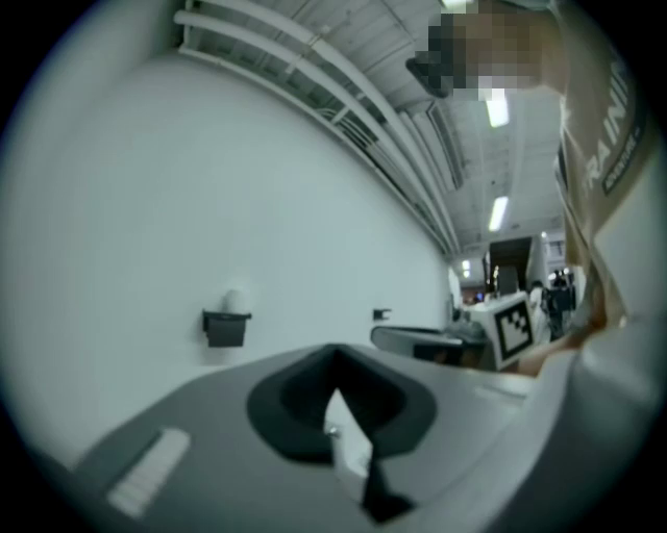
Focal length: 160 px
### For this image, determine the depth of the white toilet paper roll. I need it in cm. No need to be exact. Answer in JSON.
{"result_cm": 51}

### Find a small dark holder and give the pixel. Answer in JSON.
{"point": [225, 327]}

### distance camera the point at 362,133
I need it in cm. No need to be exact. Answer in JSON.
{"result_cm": 116}

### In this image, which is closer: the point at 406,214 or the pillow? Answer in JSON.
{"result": null}

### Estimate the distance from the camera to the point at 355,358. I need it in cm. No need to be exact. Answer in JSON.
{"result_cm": 8}

